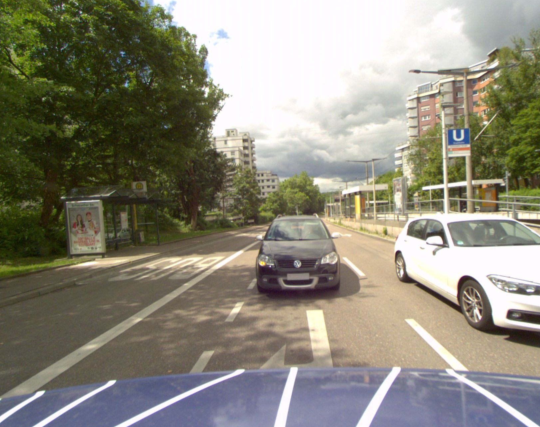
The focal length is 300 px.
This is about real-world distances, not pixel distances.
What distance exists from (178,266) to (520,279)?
376 inches

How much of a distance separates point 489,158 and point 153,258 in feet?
160

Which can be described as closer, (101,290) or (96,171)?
(101,290)

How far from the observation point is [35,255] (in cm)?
1401

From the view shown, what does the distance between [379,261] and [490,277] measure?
20.9 feet

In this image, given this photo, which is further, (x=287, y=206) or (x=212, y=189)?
(x=287, y=206)

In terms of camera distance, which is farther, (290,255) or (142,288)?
(142,288)

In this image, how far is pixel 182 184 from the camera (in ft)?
103

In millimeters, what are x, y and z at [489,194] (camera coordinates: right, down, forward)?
(18324, -1545, 23701)

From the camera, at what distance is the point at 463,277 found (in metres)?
3.72

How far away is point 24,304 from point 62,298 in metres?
0.66

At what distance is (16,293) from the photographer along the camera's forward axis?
7.35m

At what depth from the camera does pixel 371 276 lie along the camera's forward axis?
7.53m

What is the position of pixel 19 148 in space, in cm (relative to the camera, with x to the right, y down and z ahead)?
(-972, -254, 1285)

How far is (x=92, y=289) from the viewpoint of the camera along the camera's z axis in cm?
794

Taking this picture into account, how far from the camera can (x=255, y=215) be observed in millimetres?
51579

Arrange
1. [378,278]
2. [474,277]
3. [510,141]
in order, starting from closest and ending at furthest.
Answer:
[474,277] < [378,278] < [510,141]

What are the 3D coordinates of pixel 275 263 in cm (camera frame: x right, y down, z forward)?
(12, 90, 548)

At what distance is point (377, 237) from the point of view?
16987 millimetres

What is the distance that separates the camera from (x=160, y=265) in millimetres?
11247

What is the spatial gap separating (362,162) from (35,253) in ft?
139

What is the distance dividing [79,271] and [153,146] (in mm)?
7715

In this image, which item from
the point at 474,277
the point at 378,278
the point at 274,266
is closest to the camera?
the point at 474,277
